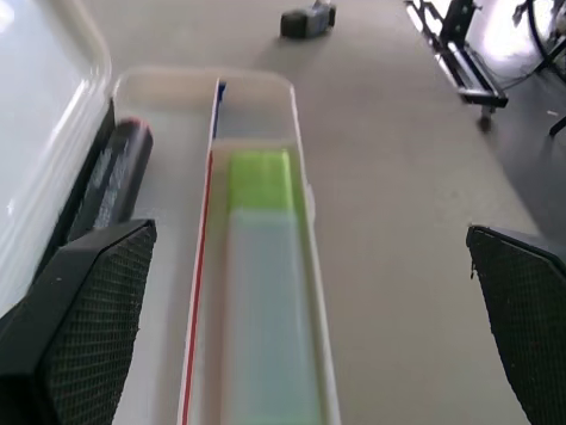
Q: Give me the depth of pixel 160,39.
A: Approx. 306 millimeters.
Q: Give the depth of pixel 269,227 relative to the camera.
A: Approx. 166 millimeters.
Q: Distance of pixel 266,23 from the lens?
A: Approx. 338 millimeters.
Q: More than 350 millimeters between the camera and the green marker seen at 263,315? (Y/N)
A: N.
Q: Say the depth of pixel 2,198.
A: Approx. 138 millimeters.
